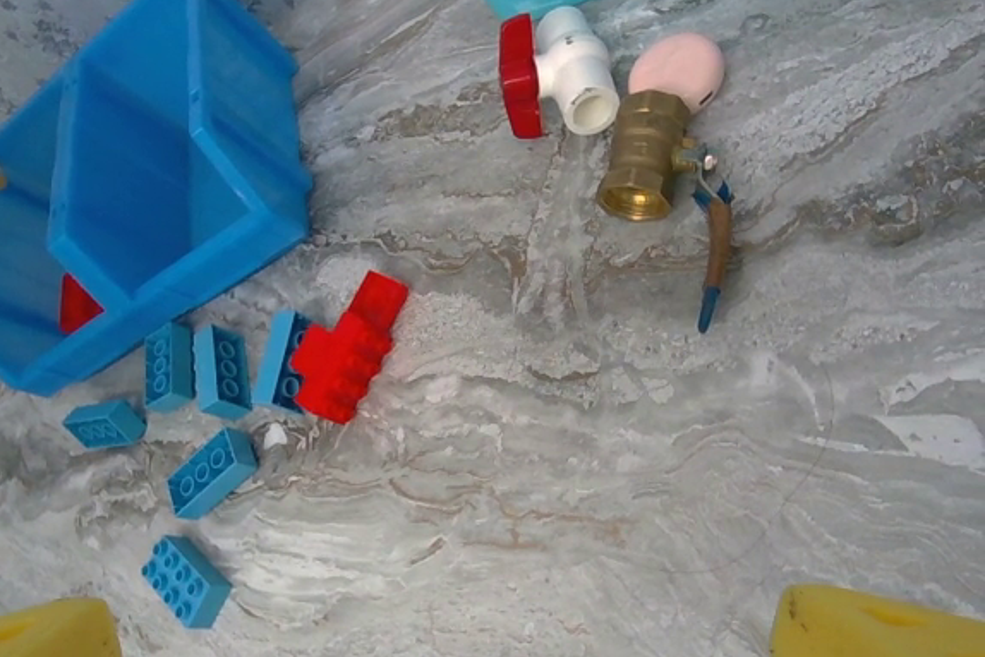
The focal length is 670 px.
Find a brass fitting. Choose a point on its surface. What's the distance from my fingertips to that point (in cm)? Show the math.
Where the fingertips would meet: pixel (445, 623), depth: about 9.3 cm
Brass fitting: pixel (651, 144), depth: about 33.0 cm
Ahead = object depth - fingertip depth = 33.0 - 9.3 = 23.7 cm
Right of the fingertips: about 10.4 cm
Down from the fingertips: about -14.7 cm
Distance = sqrt(ahead^2 + right^2 + down^2) = sqrt(23.7^2 + 10.4^2 + (-14.7)^2) = 29.8 cm
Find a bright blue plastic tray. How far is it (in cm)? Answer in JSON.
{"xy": [158, 180], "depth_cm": 57.6}
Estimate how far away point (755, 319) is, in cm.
30.9
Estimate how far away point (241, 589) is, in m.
0.43
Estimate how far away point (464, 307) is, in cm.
40.2
